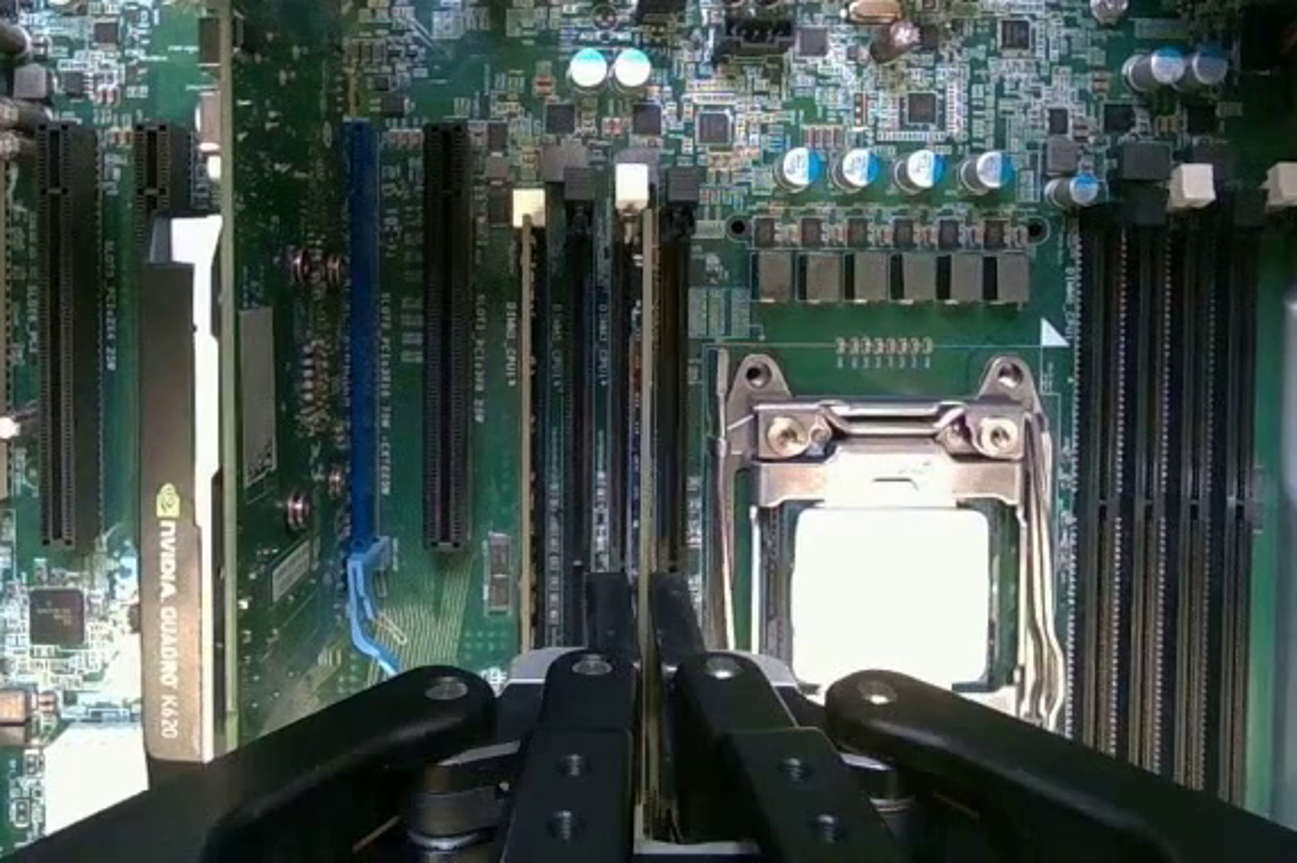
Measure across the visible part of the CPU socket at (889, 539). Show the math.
Real size ≈ 7.2 cm
Opposite edges: (720, 538), (1050, 541)
Size in pixels = √((1050 − 720)² + (541 − 538)²) = 330 px
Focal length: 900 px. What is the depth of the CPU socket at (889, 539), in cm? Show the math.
Depth = focal length × real size / size in pixels = 900 × 7.2 / 330 = 19.6 cm
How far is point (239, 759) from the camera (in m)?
0.086
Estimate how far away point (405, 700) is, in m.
0.098
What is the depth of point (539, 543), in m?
0.194
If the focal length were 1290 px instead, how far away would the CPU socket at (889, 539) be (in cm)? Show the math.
Depth = focal length × real size / size in pixels = 1290 × 7.2 / 330 = 28.1 cm
